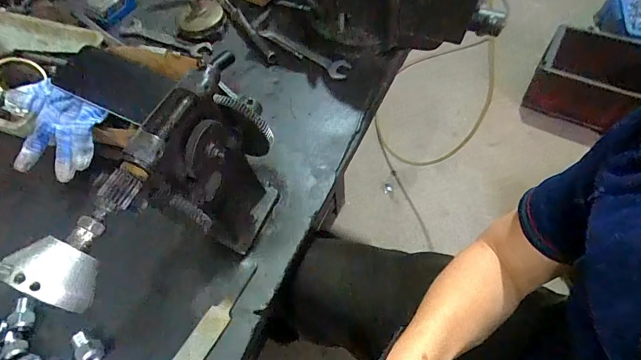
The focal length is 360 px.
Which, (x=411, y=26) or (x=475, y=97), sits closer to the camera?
(x=411, y=26)

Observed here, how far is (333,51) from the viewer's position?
53.1cm

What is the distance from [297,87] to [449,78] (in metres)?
0.864

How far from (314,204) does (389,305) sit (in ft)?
0.462

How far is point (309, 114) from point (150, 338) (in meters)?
0.319

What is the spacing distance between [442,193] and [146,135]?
954mm

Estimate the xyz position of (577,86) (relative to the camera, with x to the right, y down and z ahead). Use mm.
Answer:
(784, -285, 1126)

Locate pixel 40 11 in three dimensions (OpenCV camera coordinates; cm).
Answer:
(-45.4, -27.3, 57.9)

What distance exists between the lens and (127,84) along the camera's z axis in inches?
19.28

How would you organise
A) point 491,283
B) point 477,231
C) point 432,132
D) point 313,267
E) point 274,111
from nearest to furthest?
point 491,283
point 313,267
point 274,111
point 477,231
point 432,132

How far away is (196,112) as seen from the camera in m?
0.284

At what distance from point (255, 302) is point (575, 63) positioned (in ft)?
4.051

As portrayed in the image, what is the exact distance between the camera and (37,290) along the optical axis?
195 mm

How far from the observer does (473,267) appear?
38.2cm

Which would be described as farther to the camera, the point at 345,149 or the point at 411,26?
the point at 411,26

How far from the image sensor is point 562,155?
3.566ft

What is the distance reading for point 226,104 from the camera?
318 mm

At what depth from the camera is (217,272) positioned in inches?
14.97

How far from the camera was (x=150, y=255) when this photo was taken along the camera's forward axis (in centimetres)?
37.5

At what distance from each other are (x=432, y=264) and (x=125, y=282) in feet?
1.137

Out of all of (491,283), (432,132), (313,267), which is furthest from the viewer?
(432,132)

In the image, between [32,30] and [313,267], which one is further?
[32,30]

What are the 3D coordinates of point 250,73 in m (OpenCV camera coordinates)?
(-0.104, -0.158, 0.537)
